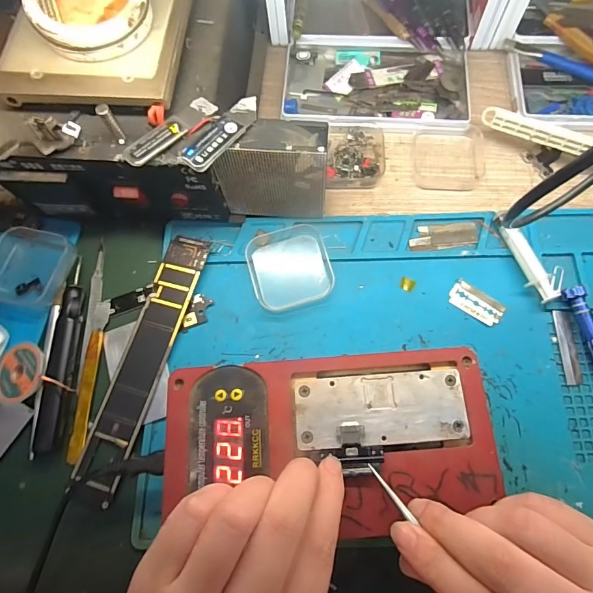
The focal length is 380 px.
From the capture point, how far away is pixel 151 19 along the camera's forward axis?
10.73 inches

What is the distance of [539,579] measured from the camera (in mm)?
152

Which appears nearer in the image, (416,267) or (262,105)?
(416,267)

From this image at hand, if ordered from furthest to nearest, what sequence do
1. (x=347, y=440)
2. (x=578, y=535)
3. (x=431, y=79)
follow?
(x=431, y=79) → (x=347, y=440) → (x=578, y=535)

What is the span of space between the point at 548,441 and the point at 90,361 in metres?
0.345

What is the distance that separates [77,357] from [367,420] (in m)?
0.228

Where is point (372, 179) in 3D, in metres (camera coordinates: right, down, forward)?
(0.070, -0.106, 0.347)

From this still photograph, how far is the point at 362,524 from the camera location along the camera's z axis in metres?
0.207

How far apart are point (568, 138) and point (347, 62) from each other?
21.8cm

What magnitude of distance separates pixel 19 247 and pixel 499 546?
15.56 inches

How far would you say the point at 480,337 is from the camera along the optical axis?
0.956 feet

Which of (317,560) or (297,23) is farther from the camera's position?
(297,23)

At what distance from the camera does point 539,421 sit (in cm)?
26.9

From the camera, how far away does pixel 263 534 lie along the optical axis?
0.158 metres

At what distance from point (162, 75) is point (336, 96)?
181 millimetres

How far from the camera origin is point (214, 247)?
33.0 cm

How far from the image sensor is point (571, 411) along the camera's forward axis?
270mm

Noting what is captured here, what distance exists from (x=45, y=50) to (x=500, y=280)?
36.6 cm

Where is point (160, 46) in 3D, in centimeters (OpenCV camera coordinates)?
(-9.2, -17.0, 27.0)

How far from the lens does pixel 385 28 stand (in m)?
0.387

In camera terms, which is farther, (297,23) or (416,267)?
(297,23)

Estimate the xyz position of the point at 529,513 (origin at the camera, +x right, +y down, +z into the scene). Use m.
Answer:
(0.107, 0.099, 0.169)

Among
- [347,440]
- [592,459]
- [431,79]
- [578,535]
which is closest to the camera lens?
[578,535]
